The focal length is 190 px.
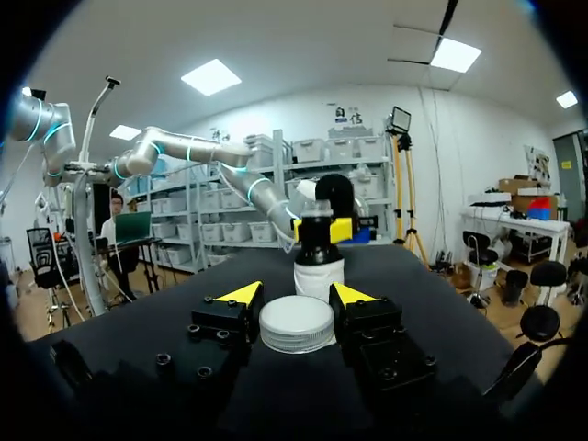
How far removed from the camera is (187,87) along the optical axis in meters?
1.877

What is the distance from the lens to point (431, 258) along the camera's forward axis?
2028mm

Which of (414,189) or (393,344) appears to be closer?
(393,344)

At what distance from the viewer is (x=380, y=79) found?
1876 mm

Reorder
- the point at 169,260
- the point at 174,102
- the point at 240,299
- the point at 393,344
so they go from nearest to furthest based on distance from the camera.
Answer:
the point at 393,344
the point at 240,299
the point at 174,102
the point at 169,260

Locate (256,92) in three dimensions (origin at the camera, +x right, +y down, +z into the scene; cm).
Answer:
(-60.0, -180.1, 228.3)

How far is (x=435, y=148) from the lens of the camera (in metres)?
1.876

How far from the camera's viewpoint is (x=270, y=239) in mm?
2064

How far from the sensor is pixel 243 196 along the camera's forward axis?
2.125 feet

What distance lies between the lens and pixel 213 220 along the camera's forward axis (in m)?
2.597

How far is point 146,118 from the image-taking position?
2.273 m

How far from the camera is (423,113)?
187.3cm

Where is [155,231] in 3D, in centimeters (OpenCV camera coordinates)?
(-246.5, 22.2, 266.8)

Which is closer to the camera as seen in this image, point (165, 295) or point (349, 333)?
point (349, 333)

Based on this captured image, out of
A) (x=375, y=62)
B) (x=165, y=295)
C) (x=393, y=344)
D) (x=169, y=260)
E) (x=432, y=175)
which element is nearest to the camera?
(x=393, y=344)

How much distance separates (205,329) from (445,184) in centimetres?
265.0

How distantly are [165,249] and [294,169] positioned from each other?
2479 millimetres

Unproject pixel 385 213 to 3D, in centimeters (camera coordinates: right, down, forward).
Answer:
(100.4, -6.4, 209.8)

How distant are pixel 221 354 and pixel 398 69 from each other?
8.936ft

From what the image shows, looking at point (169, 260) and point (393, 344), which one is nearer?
point (393, 344)

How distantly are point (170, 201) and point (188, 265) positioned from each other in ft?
3.355

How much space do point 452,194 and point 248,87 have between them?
9.964 ft

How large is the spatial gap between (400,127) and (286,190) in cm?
131.2
